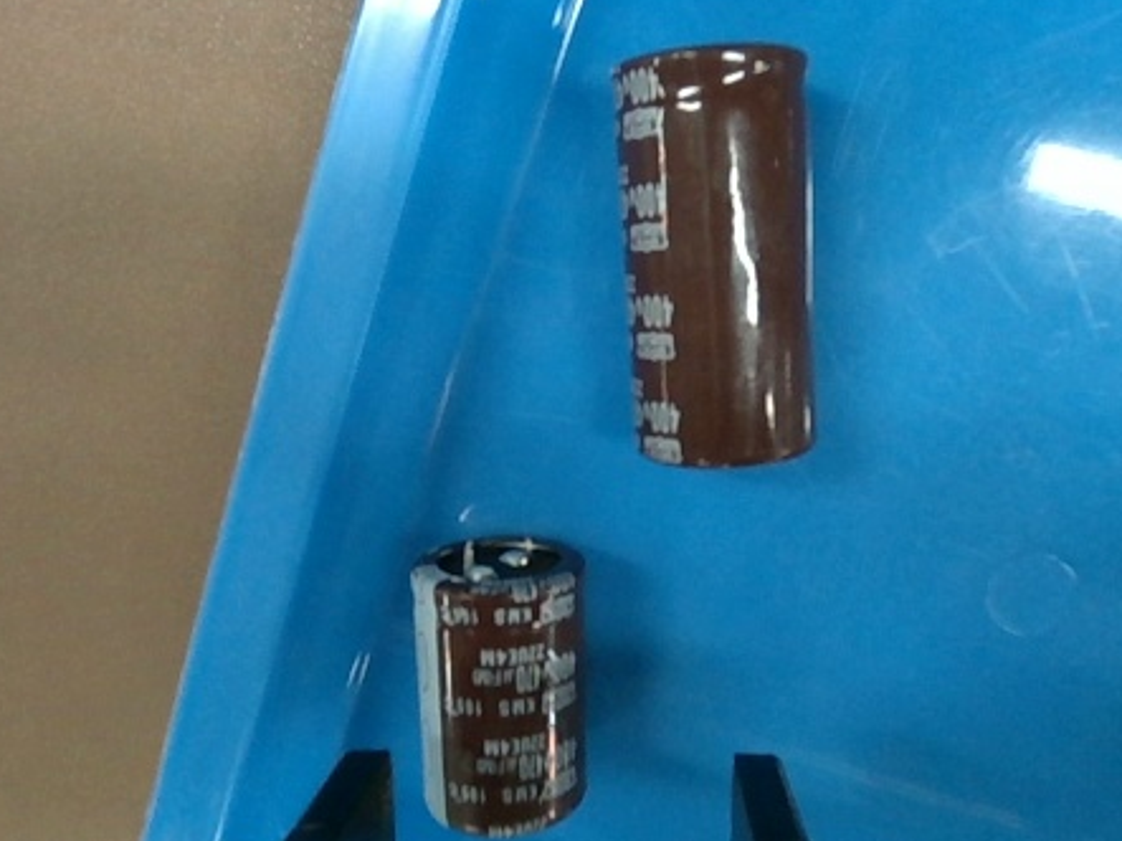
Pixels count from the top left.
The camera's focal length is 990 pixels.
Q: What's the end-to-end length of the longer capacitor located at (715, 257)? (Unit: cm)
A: 6.0 cm
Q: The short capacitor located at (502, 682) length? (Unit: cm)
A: 5.2 cm
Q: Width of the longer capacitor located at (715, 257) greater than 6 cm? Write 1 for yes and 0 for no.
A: 0
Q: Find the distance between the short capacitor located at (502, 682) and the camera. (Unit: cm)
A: 16.3 cm
